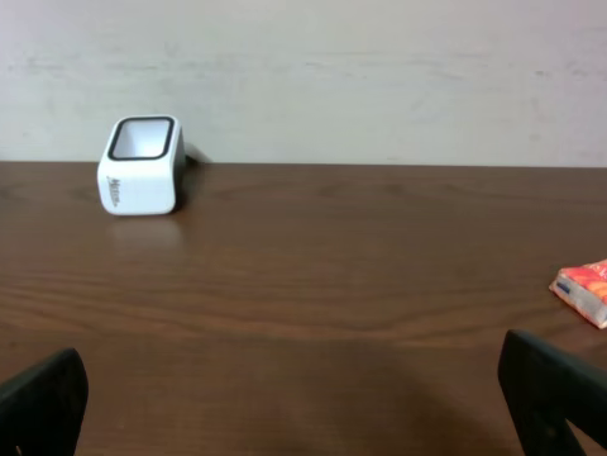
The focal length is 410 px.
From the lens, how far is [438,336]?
1.072 feet

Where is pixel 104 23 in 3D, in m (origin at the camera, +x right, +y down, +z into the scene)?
(-0.260, -0.267, 0.518)

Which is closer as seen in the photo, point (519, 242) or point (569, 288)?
point (569, 288)

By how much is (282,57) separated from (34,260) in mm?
378

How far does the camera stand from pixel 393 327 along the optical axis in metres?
0.335

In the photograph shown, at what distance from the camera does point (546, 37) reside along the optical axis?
509mm

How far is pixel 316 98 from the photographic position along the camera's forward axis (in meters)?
0.558

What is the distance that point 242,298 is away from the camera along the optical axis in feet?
1.185

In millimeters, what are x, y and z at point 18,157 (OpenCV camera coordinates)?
(-454, -112, 625)

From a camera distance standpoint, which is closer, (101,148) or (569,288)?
(569,288)

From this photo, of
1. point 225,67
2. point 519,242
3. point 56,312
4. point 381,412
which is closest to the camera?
point 381,412

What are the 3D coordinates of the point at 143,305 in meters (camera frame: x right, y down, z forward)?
(-0.140, 0.068, 0.351)

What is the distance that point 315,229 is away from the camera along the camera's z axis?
1.509 ft

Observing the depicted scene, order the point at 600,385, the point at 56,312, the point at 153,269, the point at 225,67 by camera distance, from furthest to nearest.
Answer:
the point at 225,67 → the point at 153,269 → the point at 56,312 → the point at 600,385

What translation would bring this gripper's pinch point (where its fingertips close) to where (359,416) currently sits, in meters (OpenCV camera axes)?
(0.041, 0.087, 0.172)

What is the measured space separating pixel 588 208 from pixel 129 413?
0.536 m

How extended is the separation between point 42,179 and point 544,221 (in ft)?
2.168

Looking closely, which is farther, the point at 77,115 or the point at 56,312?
the point at 77,115

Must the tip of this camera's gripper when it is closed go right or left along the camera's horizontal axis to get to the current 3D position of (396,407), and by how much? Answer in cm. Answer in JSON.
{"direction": "right", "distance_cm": 6.6}

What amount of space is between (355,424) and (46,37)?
0.601 metres

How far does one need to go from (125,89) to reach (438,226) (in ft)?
1.488

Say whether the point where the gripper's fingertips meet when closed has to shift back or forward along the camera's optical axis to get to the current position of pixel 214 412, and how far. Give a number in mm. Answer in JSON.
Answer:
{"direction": "forward", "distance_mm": 172}

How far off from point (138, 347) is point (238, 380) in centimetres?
8.7

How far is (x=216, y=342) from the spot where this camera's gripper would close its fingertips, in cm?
23.8

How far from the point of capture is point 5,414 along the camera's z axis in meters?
0.066

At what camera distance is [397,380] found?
0.291 metres

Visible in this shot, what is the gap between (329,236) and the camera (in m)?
0.450
